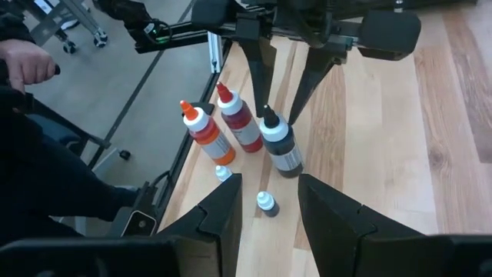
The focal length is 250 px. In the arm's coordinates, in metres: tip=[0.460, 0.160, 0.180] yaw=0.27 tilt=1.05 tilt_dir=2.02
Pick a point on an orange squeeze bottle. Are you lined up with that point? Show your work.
Orange squeeze bottle: at (206, 135)
Going straight down, the gripper lands at: (313, 267)
Error right in the image ≈ -0.099 m
Error up in the image ≈ 0.141 m
Image right, in the arm's axes = (cos(yaw), sin(yaw)) = (cos(0.27), sin(0.27)) = (0.964, 0.267)
Image up, in the arm's axes = (-sin(yaw), cos(yaw)) = (-0.267, 0.964)
Move = error right * image right + error up * image up = -0.099 * (0.964, 0.267) + 0.141 * (-0.267, 0.964) = (-0.133, 0.109) m
Goal = tip + move = (0.460, 0.160) + (-0.133, 0.109) = (0.327, 0.269) m
Length of the move = sqrt((-0.133)^2 + 0.109^2) = 0.172 m
Lined up (within 0.02 m)? 0.172 >= 0.02, so no
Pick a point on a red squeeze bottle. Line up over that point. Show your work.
Red squeeze bottle: at (240, 122)
Going straight down, the gripper lands at: (313, 267)
Error right in the image ≈ -0.057 m
Error up in the image ≈ 0.153 m
Image right, in the arm's axes = (cos(yaw), sin(yaw)) = (cos(0.27), sin(0.27)) = (0.964, 0.267)
Image up, in the arm's axes = (-sin(yaw), cos(yaw)) = (-0.267, 0.964)
Move = error right * image right + error up * image up = -0.057 * (0.964, 0.267) + 0.153 * (-0.267, 0.964) = (-0.096, 0.132) m
Goal = tip + move = (0.460, 0.160) + (-0.096, 0.132) = (0.364, 0.292) m
Length of the move = sqrt((-0.096)^2 + 0.132^2) = 0.163 m
Already lined up (within 0.02 m)? 0.163 >= 0.02, so no
